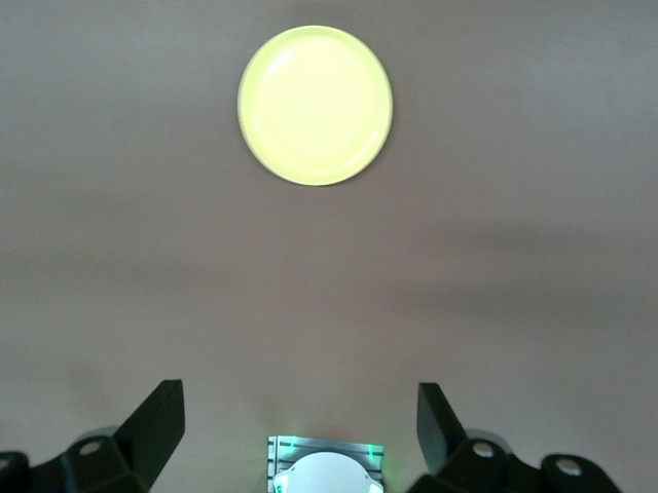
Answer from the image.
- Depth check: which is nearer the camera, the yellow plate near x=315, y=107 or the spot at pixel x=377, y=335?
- The yellow plate near x=315, y=107
